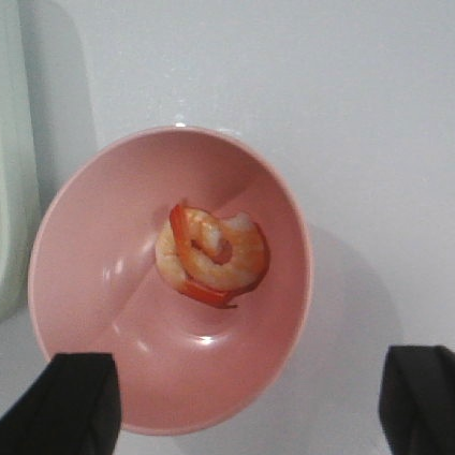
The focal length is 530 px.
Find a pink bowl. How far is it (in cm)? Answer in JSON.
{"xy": [193, 360], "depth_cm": 27.0}
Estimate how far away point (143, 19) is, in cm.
33.3
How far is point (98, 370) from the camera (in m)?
0.100
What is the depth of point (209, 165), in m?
0.251
